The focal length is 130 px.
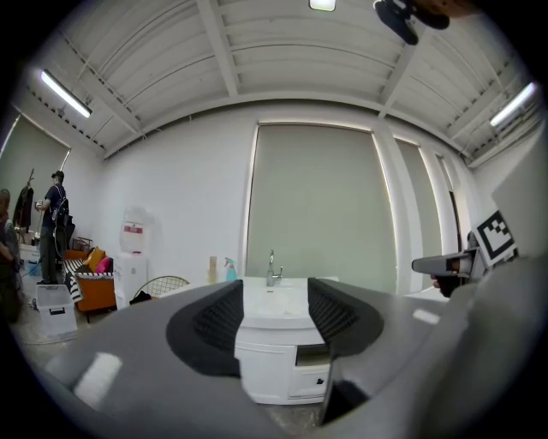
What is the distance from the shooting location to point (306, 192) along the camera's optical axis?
3.808 ft

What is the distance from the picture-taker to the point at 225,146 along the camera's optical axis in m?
1.142

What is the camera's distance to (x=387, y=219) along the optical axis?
3.557ft

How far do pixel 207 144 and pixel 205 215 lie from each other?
0.794 meters

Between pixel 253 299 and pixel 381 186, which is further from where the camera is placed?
pixel 381 186

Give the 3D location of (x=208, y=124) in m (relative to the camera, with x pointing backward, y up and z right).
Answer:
(-1.237, 1.106, -0.818)

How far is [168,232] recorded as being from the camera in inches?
39.06

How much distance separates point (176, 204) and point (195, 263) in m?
0.596

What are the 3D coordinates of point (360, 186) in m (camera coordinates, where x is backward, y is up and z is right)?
(-1.158, 0.309, 0.855)

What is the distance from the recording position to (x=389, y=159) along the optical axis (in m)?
1.094

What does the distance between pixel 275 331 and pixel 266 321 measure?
2.25 inches

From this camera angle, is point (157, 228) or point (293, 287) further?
point (157, 228)

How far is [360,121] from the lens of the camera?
1.177 metres

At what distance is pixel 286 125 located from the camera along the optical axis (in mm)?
1333

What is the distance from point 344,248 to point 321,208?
415 mm

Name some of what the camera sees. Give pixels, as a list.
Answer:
- vanity [273, 344]

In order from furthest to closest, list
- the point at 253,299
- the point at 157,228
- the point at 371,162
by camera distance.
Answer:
the point at 371,162 → the point at 157,228 → the point at 253,299

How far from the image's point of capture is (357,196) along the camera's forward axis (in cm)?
113.8
